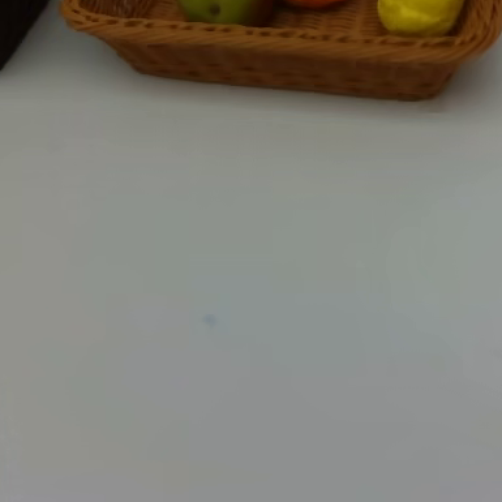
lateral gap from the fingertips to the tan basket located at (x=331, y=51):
3.5 centimetres to the right
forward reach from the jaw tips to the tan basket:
38.6 centimetres
